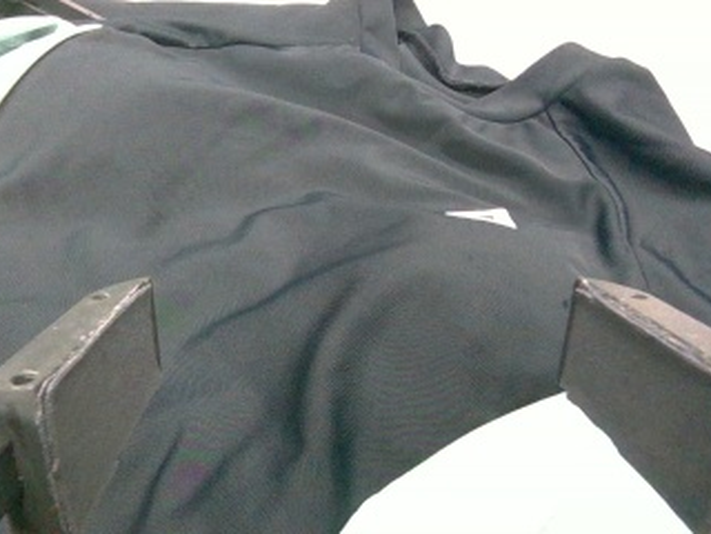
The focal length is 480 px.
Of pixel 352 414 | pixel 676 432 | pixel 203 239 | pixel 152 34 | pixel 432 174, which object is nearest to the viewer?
pixel 676 432

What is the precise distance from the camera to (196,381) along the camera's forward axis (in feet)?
0.463

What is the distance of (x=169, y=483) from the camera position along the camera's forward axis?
12.5cm

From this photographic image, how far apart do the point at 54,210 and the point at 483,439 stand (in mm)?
165

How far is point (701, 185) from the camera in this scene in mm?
188

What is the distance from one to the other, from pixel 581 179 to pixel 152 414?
17.8 cm

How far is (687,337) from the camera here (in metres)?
0.074

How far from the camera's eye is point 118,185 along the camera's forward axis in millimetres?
179

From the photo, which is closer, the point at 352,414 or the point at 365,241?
the point at 352,414

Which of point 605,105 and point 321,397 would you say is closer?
point 321,397

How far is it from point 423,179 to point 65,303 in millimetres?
139

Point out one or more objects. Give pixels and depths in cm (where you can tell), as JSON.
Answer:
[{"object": "black cloth", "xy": [292, 167], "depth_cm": 19.6}, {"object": "logo", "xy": [483, 214]}]

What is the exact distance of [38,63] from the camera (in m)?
0.186

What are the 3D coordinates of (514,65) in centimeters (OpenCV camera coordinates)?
(8.3, -10.6, 26.1)

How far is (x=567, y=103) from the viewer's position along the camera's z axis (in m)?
0.213

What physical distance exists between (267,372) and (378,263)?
0.045m

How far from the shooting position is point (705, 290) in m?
0.173

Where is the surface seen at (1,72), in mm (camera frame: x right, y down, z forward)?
(-145, -80, 185)
